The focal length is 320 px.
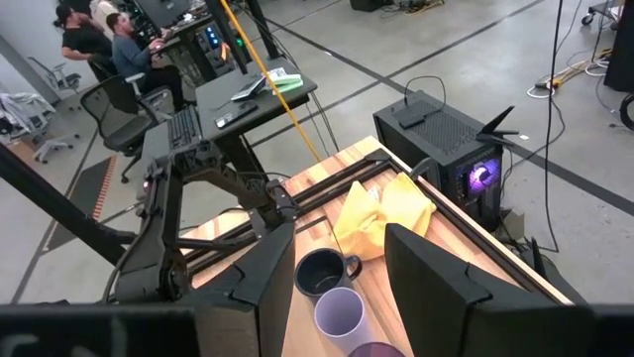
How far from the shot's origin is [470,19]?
3.731 metres

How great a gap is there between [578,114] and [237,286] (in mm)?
2650

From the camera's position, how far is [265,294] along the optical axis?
0.216 ft

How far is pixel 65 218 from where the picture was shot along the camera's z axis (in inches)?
26.36

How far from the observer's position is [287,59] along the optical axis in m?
1.409

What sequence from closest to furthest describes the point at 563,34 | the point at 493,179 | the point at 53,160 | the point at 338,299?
the point at 338,299 < the point at 493,179 < the point at 563,34 < the point at 53,160

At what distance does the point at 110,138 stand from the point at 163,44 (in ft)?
3.849

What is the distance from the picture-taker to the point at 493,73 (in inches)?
107.62

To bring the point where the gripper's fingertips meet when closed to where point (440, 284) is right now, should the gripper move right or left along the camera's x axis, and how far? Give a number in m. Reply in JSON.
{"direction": "right", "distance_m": 0.017}

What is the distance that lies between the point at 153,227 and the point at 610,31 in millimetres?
3585

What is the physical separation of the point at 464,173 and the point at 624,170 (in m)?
1.163

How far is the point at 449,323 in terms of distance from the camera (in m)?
0.068

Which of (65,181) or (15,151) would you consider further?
(15,151)

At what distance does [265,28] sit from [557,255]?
167.5 centimetres

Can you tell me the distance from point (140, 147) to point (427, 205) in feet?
10.259

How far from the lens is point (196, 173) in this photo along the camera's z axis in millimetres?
548

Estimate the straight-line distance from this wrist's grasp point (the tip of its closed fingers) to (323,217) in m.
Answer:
0.768

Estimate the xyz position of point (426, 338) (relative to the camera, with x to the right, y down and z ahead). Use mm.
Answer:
(28, 38, 79)

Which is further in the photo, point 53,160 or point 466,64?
point 53,160

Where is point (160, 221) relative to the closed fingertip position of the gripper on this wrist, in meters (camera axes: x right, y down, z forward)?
(-0.210, 0.034, 0.310)

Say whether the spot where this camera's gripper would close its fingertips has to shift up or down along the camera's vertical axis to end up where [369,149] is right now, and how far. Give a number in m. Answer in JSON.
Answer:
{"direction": "up", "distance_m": 0.121}

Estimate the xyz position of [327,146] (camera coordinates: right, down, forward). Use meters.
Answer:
(0.113, -0.297, 2.725)

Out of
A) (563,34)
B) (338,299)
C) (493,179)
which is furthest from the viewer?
(563,34)

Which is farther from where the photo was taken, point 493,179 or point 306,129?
point 306,129

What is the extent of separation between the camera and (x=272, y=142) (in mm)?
3107

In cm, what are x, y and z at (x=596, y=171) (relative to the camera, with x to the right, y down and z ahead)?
(150.4, -5.6, 170.1)

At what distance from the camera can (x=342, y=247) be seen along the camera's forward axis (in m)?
0.738
